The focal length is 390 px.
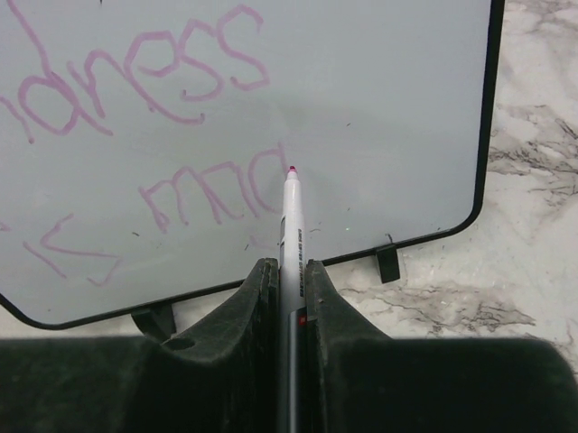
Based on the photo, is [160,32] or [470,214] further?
[470,214]

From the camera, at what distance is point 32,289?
0.245 m

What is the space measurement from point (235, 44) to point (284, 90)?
0.028 m

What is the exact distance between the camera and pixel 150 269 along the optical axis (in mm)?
243

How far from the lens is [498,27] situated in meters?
0.161

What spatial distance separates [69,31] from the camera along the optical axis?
154 mm

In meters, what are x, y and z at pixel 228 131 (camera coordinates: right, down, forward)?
(-0.028, -0.040, 0.187)

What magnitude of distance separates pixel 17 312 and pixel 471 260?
303 millimetres

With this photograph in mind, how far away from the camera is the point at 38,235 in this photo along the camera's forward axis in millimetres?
219

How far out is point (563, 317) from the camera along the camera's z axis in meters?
0.256

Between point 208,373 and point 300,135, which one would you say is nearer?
point 208,373

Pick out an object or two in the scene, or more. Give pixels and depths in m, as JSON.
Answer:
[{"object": "white marker", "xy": [292, 216], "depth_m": 0.158}, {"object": "whiteboard", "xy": [392, 99], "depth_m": 0.180}]

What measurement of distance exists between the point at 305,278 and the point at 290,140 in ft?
0.277

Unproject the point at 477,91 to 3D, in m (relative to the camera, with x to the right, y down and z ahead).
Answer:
(0.089, -0.059, 0.180)

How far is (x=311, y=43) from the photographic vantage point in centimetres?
16.2

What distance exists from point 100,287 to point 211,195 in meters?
0.102

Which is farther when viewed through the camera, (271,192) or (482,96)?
(271,192)

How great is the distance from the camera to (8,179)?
0.195m
